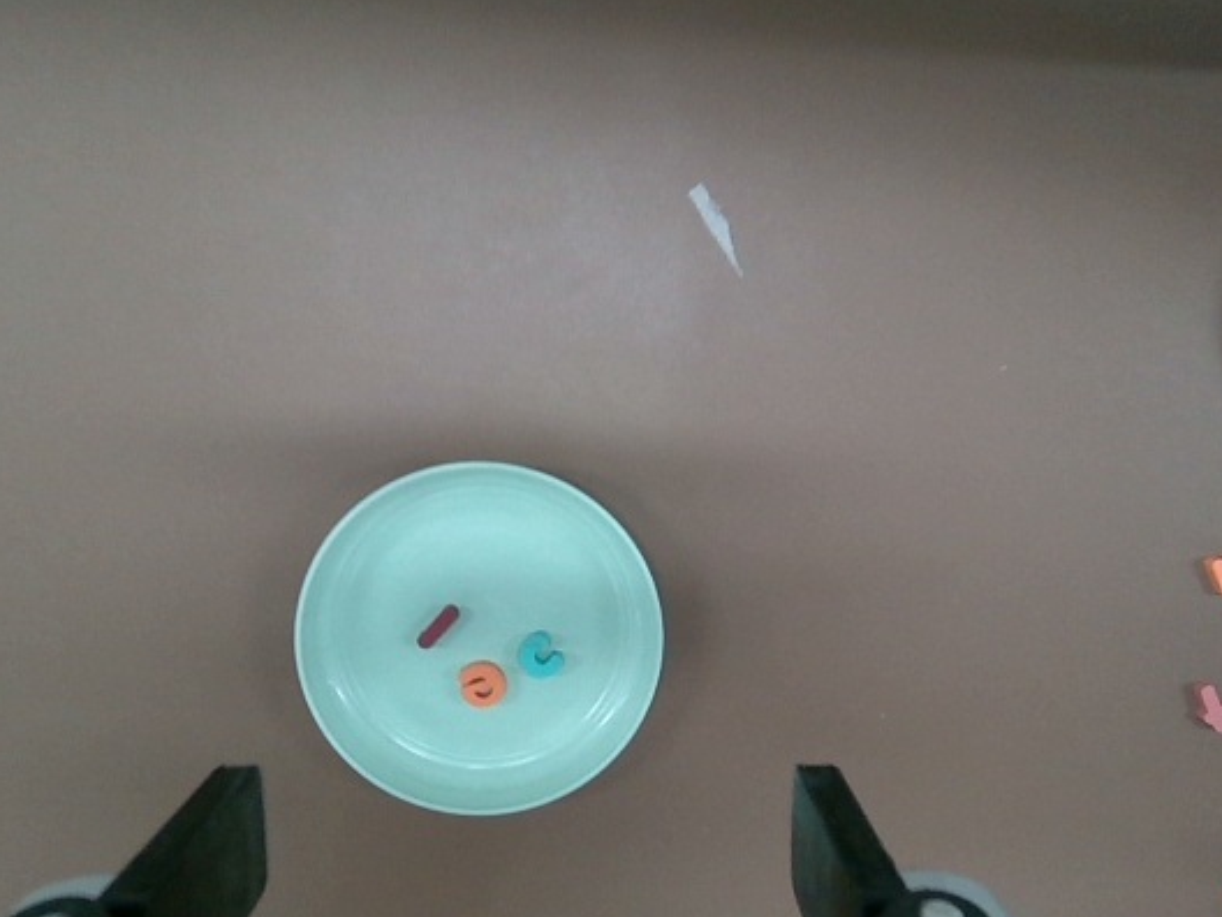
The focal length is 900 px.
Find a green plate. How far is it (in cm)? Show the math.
Position in the image: (383, 737)
Endpoints: (295, 637), (663, 637)
Span in pixels = 663 - 295 = 368 px
Physical span: about 19.8 cm
Depth = focal length * physical span / span in pixels = 900 * 19.8 / 368 = 48.4 cm
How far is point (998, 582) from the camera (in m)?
0.521
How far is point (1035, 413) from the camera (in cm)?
51.0
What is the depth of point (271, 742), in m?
0.510
